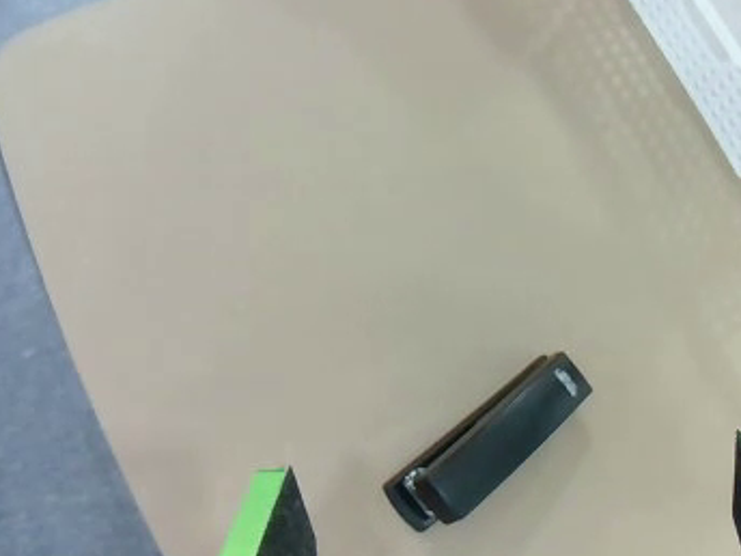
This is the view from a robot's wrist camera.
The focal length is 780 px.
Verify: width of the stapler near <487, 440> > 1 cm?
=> yep
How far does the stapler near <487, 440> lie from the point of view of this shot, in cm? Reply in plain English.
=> In this image, the depth of the stapler near <487, 440> is roughly 37.8 cm.
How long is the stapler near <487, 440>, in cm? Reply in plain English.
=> Tip to tip, the stapler near <487, 440> measures about 12.1 cm.
